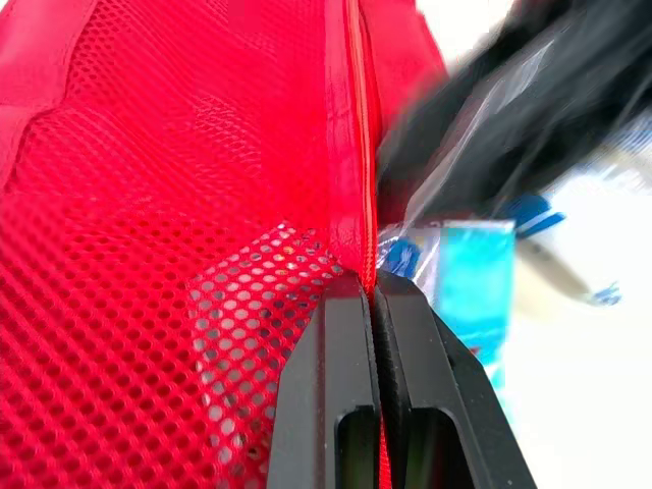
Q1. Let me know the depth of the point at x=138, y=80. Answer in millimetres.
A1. 146 millimetres.

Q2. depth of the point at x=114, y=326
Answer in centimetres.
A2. 9.9 centimetres.

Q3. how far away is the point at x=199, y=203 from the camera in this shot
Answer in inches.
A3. 4.7 inches.

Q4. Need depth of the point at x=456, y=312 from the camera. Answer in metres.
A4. 0.128 metres.

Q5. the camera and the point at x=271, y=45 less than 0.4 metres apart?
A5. Yep.

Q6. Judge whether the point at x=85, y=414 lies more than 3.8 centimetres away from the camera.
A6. Yep.

